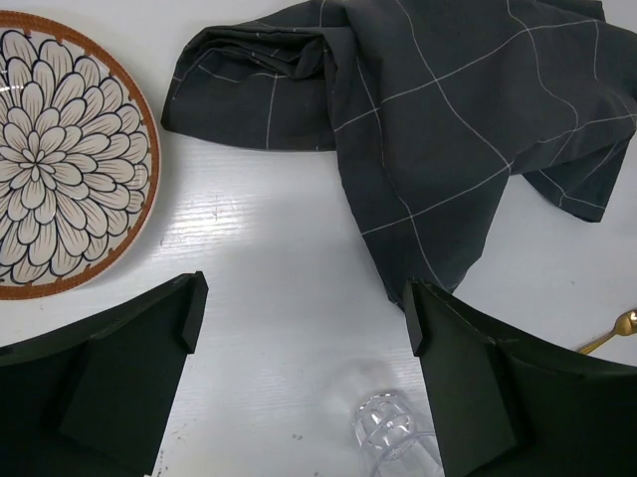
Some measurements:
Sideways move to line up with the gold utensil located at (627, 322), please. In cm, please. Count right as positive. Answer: 32.1
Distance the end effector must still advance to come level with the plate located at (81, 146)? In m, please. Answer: 0.169
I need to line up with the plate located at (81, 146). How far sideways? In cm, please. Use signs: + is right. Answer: -18.3
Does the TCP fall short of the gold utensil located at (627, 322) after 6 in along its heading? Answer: No
